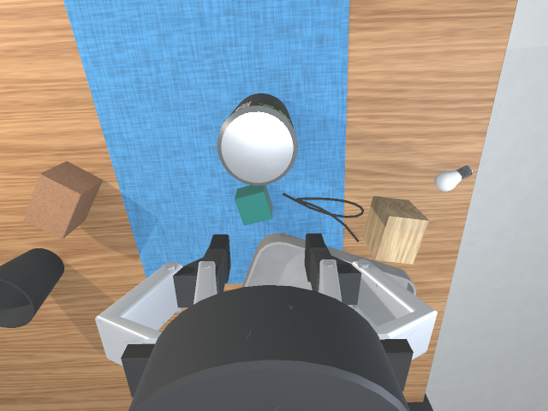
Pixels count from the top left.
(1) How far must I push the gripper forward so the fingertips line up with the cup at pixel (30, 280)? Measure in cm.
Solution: roughly 17.7 cm
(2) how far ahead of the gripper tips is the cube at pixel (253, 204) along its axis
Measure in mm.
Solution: roughly 195 mm
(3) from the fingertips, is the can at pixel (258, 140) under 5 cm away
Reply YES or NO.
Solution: NO
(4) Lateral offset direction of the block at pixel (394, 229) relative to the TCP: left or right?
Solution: right
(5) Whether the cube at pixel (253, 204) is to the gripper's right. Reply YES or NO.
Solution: NO
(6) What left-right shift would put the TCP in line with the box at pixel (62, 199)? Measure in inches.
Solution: 9.0 in left
